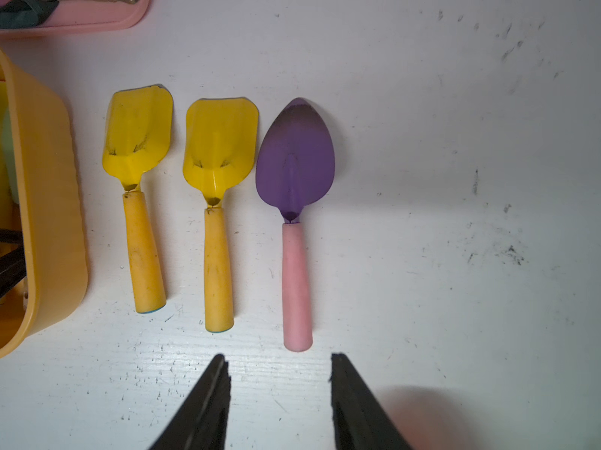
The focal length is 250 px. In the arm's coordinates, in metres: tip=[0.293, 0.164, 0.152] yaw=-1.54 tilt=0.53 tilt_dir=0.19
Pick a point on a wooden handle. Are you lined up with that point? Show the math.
Wooden handle: pixel (147, 280)
Spot straight below the gripper: (290, 296)
Error right in the picture ≈ -0.126 m
Error up in the picture ≈ 0.010 m
Picture right, in the arm's axes = (cos(yaw), sin(yaw)) = (cos(-1.54), sin(-1.54)) = (0.031, -1.000)
Picture up, in the arm's axes = (-sin(yaw), cos(yaw)) = (1.000, 0.031)
Move = error right · picture right + error up · picture up = -0.126 · (0.031, -1.000) + 0.010 · (1.000, 0.031) = (0.006, 0.126) m
New position = tip + move = (0.293, 0.164) + (0.006, 0.126) = (0.299, 0.290) m
Length of the move = √(0.006² + 0.126²) = 0.126 m
Lined up (within 0.02 m)? 0.126 ≥ 0.02, so no
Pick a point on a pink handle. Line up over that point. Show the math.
Pink handle: pixel (294, 277)
Spot straight below the gripper: (290, 296)
Error right in the picture ≈ 0.003 m
Error up in the picture ≈ 0.015 m
Picture right, in the arm's axes = (cos(yaw), sin(yaw)) = (cos(-1.54), sin(-1.54)) = (0.031, -1.000)
Picture up, in the arm's axes = (-sin(yaw), cos(yaw)) = (1.000, 0.031)
Move = error right · picture right + error up · picture up = 0.003 · (0.031, -1.000) + 0.015 · (1.000, 0.031) = (0.015, -0.003) m
New position = tip + move = (0.293, 0.164) + (0.015, -0.003) = (0.308, 0.161) m
Length of the move = √(0.015² + (-0.003)²) = 0.015 m
Lined up already (within 0.02 m)? 0.015 < 0.02, so yes
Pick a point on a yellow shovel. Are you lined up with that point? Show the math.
Yellow shovel: pixel (222, 122)
Spot straight below the gripper: (290, 296)
Error right in the picture ≈ -0.065 m
Error up in the picture ≈ 0.144 m
Picture right, in the arm's axes = (cos(yaw), sin(yaw)) = (cos(-1.54), sin(-1.54)) = (0.031, -1.000)
Picture up, in the arm's axes = (-sin(yaw), cos(yaw)) = (1.000, 0.031)
Move = error right · picture right + error up · picture up = -0.065 · (0.031, -1.000) + 0.144 · (1.000, 0.031) = (0.142, 0.069) m
New position = tip + move = (0.293, 0.164) + (0.142, 0.069) = (0.435, 0.233) m
Length of the move = √(0.142² + 0.069²) = 0.158 m
Lined up (within 0.02 m)? 0.158 ≥ 0.02, so no
